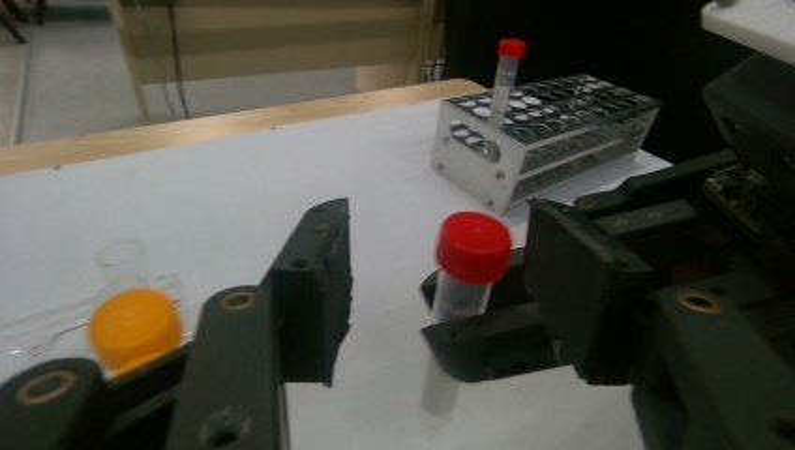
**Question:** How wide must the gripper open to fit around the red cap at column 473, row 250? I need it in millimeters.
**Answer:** 20 mm

